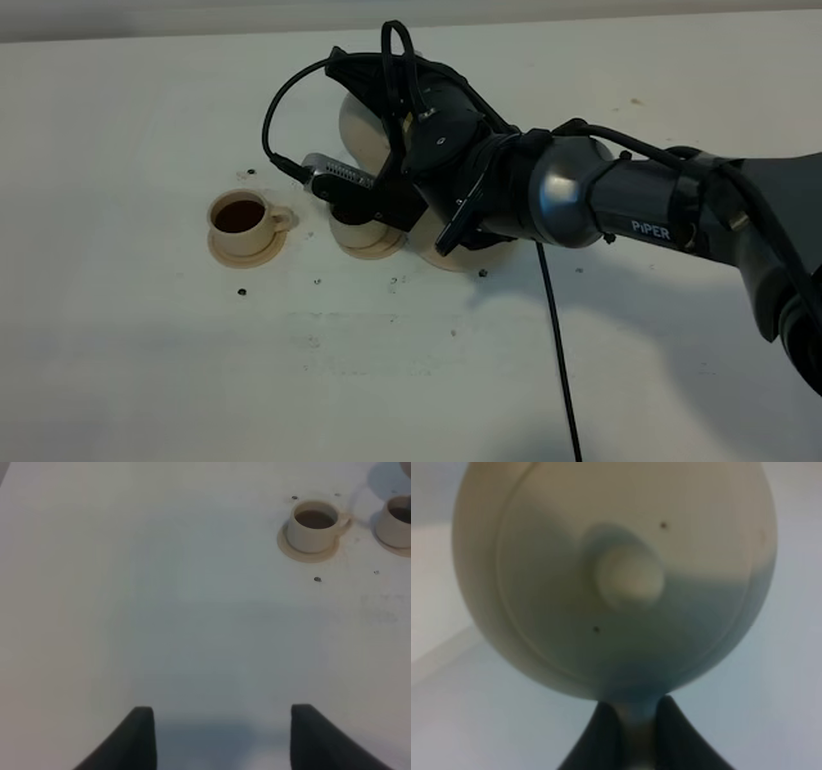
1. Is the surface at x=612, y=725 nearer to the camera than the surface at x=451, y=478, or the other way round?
the surface at x=612, y=725
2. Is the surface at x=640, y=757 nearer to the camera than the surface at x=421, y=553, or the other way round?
the surface at x=640, y=757
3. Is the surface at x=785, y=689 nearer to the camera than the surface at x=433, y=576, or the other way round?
the surface at x=433, y=576
